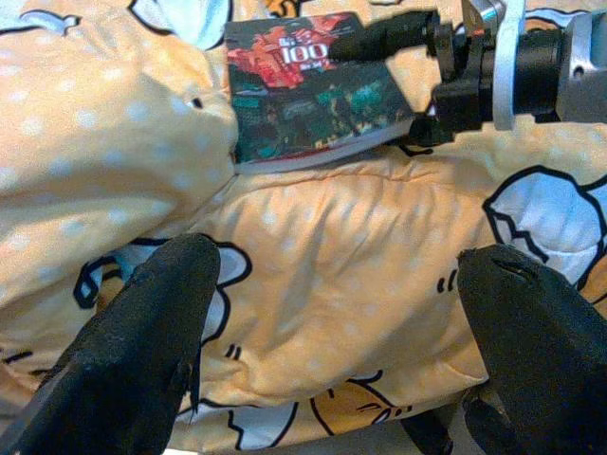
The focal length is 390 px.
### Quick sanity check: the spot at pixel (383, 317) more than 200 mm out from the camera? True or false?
True

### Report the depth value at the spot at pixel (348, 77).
I'd estimate 363 mm.

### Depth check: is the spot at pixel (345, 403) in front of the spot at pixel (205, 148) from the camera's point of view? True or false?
False

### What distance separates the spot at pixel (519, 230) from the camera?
Roughly 316 mm from the viewpoint.

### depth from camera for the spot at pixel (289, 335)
Close to 345 mm.

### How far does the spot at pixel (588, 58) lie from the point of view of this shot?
Close to 206 mm.

